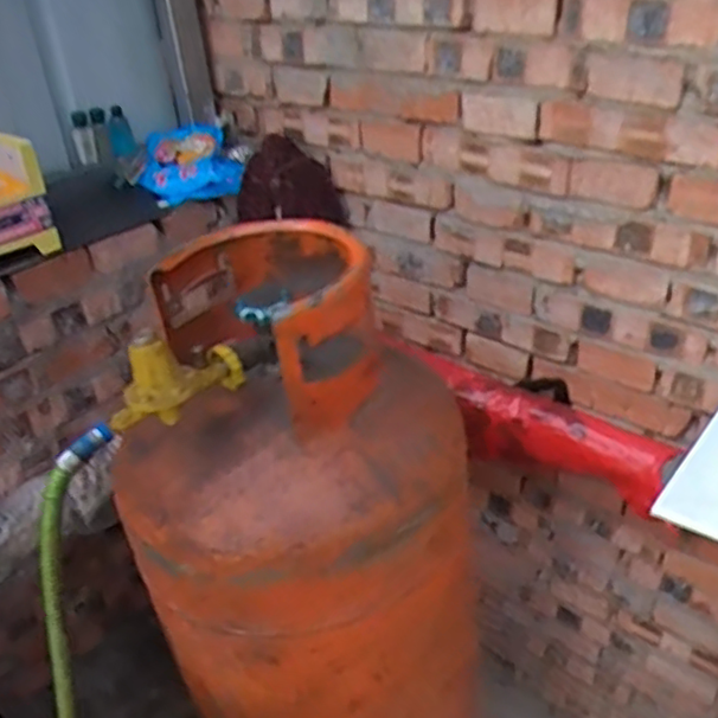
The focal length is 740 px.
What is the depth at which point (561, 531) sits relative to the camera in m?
1.226

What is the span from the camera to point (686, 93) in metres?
0.801

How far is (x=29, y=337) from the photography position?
1110 millimetres

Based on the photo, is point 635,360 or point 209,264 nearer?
point 209,264

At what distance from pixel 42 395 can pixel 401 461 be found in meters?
0.686

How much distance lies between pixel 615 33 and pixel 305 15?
0.472 meters

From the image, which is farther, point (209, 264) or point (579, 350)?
point (579, 350)

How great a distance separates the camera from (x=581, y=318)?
101.7 centimetres

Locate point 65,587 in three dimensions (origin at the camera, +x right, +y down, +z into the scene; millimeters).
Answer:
(-493, 383, 1249)

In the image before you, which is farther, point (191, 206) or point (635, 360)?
point (191, 206)

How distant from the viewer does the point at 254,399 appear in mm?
786

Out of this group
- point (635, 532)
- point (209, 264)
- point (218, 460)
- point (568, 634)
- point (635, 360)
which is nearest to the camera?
point (218, 460)

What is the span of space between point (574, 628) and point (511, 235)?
71.8cm

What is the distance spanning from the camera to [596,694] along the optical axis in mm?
1341

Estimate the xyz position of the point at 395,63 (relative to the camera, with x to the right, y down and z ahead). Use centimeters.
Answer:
(5.0, -40.9, 102.9)

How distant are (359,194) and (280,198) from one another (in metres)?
0.130

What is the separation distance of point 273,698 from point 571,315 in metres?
0.618

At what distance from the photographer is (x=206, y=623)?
76.7 centimetres

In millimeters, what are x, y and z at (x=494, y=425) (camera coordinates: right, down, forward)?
(200, 99, 1096)

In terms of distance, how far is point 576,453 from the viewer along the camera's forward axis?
104.4 centimetres

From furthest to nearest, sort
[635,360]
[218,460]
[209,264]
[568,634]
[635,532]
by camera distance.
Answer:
1. [568,634]
2. [635,532]
3. [635,360]
4. [209,264]
5. [218,460]

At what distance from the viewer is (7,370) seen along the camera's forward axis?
110.8cm

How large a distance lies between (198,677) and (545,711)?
88.7 cm
